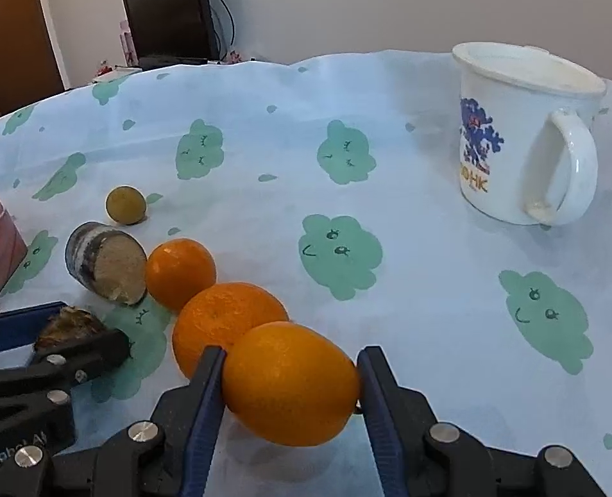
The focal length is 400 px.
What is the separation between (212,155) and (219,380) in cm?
24.4

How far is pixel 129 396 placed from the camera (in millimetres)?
153

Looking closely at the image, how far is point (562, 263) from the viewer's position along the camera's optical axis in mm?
194

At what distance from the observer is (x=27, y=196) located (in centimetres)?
31.2

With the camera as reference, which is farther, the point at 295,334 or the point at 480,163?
the point at 480,163

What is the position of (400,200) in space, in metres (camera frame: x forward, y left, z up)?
(0.250, -0.062, 0.031)

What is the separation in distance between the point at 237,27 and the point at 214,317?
1751 mm

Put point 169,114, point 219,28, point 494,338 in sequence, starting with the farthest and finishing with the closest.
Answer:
point 219,28
point 169,114
point 494,338

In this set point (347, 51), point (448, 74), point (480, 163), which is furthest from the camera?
point (347, 51)

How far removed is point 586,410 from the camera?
4.97 inches

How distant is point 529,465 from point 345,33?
143.7 centimetres

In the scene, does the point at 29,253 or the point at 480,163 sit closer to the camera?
the point at 480,163

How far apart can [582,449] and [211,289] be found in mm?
168

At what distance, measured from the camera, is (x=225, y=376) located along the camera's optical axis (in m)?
0.105

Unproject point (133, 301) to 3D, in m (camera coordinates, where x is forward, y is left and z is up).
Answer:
(0.193, 0.091, -0.028)

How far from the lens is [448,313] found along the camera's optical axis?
177mm

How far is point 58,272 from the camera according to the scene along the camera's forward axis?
0.221 metres

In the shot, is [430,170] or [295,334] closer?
[295,334]

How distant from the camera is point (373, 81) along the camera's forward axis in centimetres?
30.7

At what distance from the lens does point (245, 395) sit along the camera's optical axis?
10.0cm

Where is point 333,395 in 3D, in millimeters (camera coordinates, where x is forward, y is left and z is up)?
(99, -7, -39)

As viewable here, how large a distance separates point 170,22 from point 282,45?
0.641 m

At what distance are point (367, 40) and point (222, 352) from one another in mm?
1349
